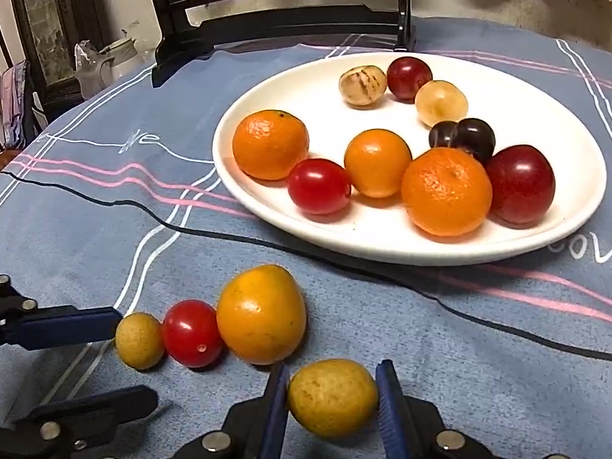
In image terms, which way, right or left, should the gripper shift to go from the pale yellow fruit at [332, 396] over to the red tomato at [190, 330]?

left

If the red tomato at [190, 330] were moved to the other side of the pale yellow fruit at [332, 396], which way would it travel in the picture, left or right?

right

To blur out the orange at [445, 187] for privacy, which half of the image can stay sharp, right or left?

left

In a camera coordinate system whose z axis points into the scene, would the pale yellow fruit at [332, 396] sit at a lower z than the orange at [445, 187]?

yes

If something struck the orange at [445, 187] on its left as seen in the photo, would the orange at [445, 187] move toward the middle or the edge of the frame?

the edge

